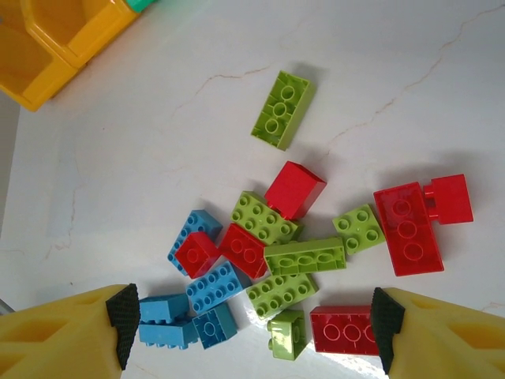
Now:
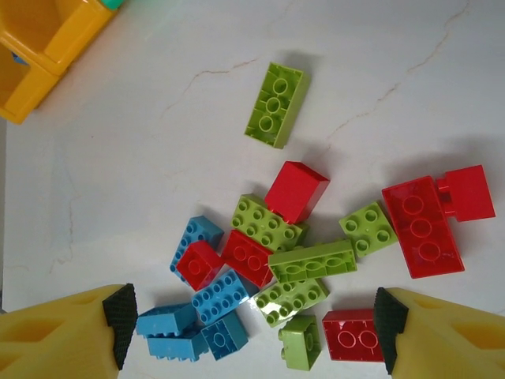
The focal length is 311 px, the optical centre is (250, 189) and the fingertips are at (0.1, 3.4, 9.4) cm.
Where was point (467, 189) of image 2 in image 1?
[449, 195]
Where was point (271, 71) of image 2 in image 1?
[280, 78]
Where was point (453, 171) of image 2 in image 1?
[438, 179]
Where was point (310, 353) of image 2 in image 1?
[296, 345]
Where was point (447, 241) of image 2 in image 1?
[430, 243]
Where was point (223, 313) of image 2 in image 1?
[216, 303]
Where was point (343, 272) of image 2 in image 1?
[333, 269]
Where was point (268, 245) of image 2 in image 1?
[264, 239]
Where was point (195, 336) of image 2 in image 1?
[186, 325]
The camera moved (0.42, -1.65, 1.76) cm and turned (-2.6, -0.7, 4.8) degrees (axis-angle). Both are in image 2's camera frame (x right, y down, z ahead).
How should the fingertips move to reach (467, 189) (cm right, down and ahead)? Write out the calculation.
Same point in image 1: (449, 195)
Lens distortion: small
With the camera's turn undone = (449, 195) rotated by (2.6, 0.7, -4.8) degrees = (454, 164)
Parallax in y = 164 − 189 = -25 px
Pixels from centre = 164 − 189 = -25 px
Depth = (focal length × move down − pixels from centre × move ahead) ÷ parallax = (311 × (-1.65) − (-25) × 1.76) ÷ (-25) = (-513.15 − (-44)) ÷ (-25) = -469.15 ÷ (-25) = 18.8 cm
Right of the camera = (x − centre x) × depth ÷ focal length = (467 − 250) × 18.8 ÷ 311 = 13.1 cm
Down from the camera = (y − centre y) × depth ÷ focal length = (189 − 189) × 18.8 ÷ 311 = 0.0 cm
From the fingertips = (right, down, depth) − fingertips = (13.1, 0.0, 18.8) − (0.1, 3.4, 9.4) = (13.0, -3.4, 9.4) cm
Between the fingers? no
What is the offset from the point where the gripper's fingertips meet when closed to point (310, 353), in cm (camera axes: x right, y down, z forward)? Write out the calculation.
Same point in image 1: (296, 345)
Lens distortion: small
With the camera's turn undone = (296, 345) rotated by (2.6, 0.7, -4.8) degrees = (311, 324)
Parallax in y = 324 − 353 = -29 px
Pixels from centre = 324 − 189 = 135 px
Depth = (focal length × move down − pixels from centre × move ahead) ÷ parallax = (311 × (-1.65) − 135 × 1.76) ÷ (-29) = (-513.15 − 237.6) ÷ (-29) = -750.75 ÷ (-29) = 25.9 cm
Right of the camera = (x − centre x) × depth ÷ focal length = (310 − 250) × 25.9 ÷ 311 = 5.0 cm
Down from the camera = (y − centre y) × depth ÷ focal length = (353 − 189) × 25.9 ÷ 311 = 13.7 cm
From the fingertips = (right, down, depth) − fingertips = (5.0, 13.7, 25.9) − (0.1, 3.4, 9.4) = (4.9, 10.3, 16.5) cm
Between the fingers? no
